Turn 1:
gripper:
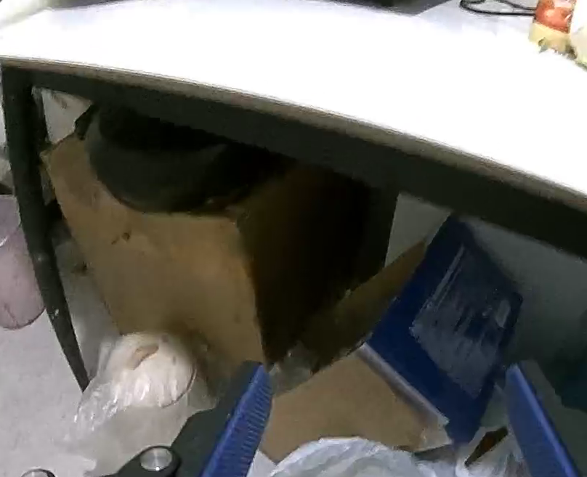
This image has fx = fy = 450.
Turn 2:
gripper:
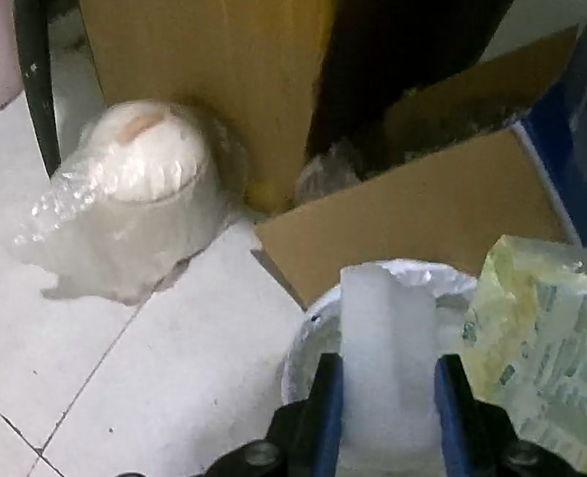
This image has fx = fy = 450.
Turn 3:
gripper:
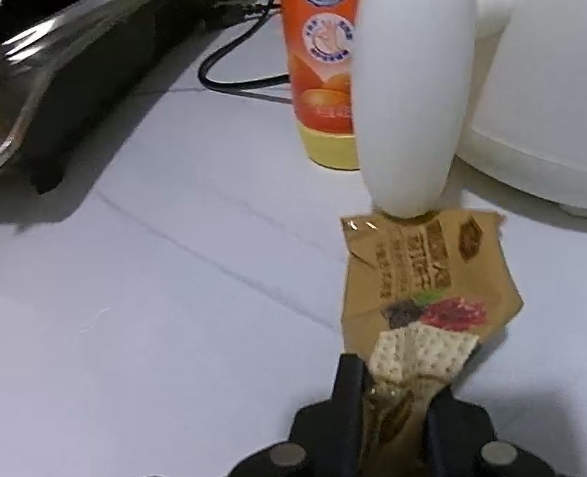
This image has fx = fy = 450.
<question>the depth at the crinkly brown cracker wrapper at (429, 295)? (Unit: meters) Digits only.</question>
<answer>0.126</answer>
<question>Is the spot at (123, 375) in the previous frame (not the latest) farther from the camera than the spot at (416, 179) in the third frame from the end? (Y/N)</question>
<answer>Y</answer>
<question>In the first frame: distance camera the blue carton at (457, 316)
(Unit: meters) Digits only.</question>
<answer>0.518</answer>
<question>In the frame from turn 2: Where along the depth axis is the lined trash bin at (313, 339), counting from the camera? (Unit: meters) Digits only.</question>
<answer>0.359</answer>
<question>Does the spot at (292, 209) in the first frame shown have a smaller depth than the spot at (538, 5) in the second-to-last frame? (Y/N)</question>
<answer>N</answer>
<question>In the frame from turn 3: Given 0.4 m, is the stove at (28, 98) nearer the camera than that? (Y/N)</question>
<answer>Y</answer>
